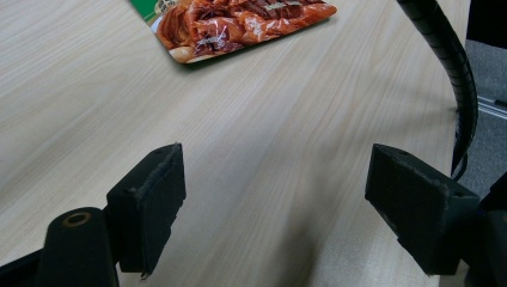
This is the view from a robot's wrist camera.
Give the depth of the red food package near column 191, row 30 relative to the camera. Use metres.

0.217 metres

